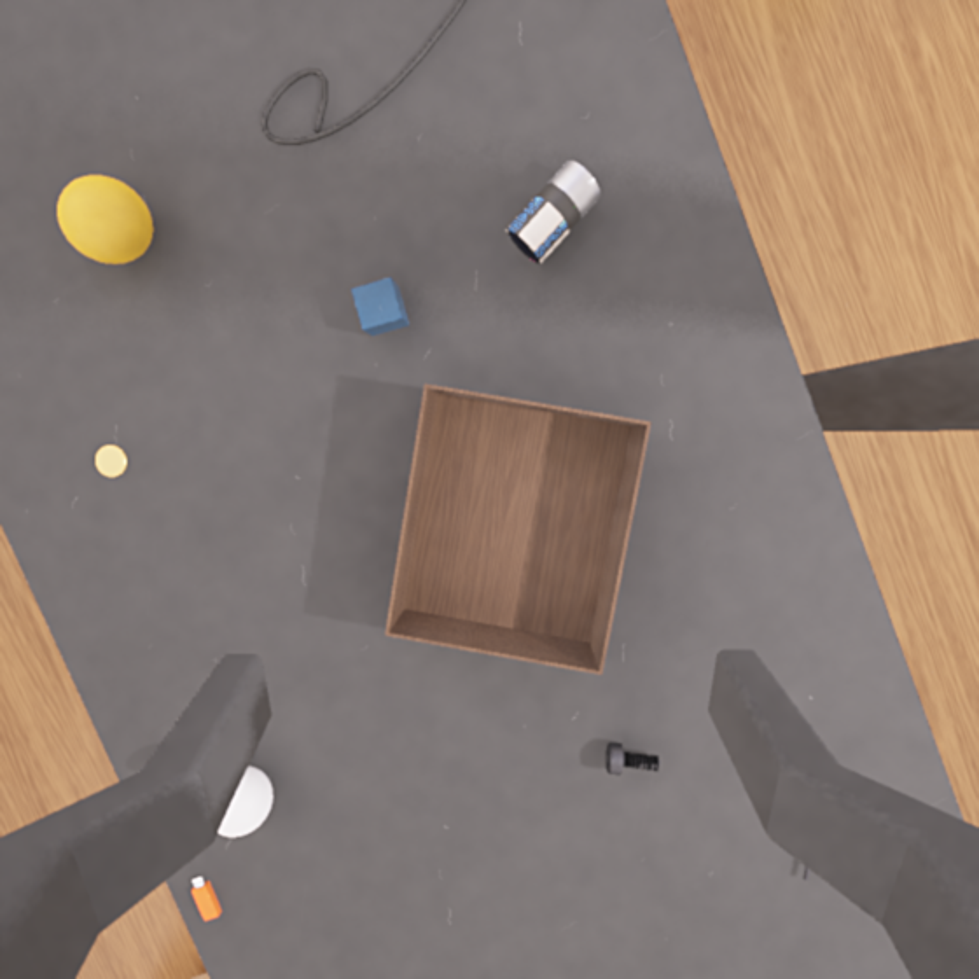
Tell me whether the jaws would still fall short of the ball once pushed 200 mm along their axis. (yes/no)
Yes

Which way and how far, horizontally and vertically, to line the fingers up with the ball (millimeters)? Use a full sentence.
To center the ball on the tool axis, the gripper moves 254 mm to the left and 96 mm up.

Are you pointing at the battery closely enough that the miss is under 50 mm? (yes/no)
No

Which side of the fingers is the cube on, and how far over (millimeters)? Use a full sentence.
The left-right offset of the cube with respect to the end effector is 74 mm to the left.

Is the fingertip distance to the bolt shorter than 900 mm? (yes/no)
Yes

What's the horizontal offset of pixel (381, 144) from the tool tip in this view (millimeters)? Use a full sentence.
The sideways correction needed to align the end effector with pixel (381, 144) is 76 mm to the left.

